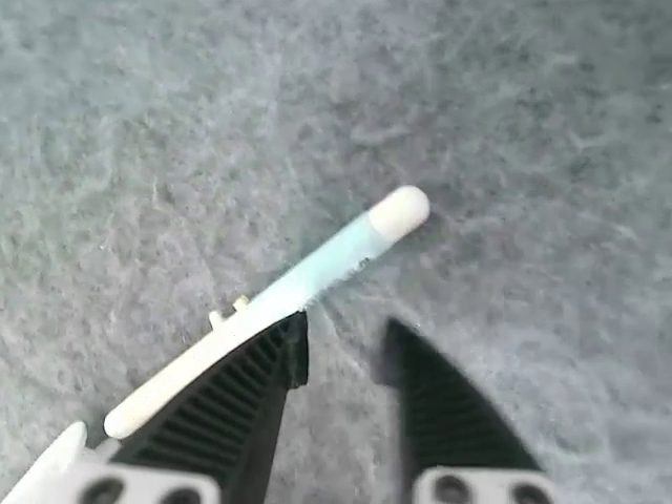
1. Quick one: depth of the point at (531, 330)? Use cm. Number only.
12.9
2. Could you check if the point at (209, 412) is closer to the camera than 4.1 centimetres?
no
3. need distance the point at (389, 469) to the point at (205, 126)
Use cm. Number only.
12.3
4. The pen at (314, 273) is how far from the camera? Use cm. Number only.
14.1
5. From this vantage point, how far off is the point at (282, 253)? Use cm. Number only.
14.8
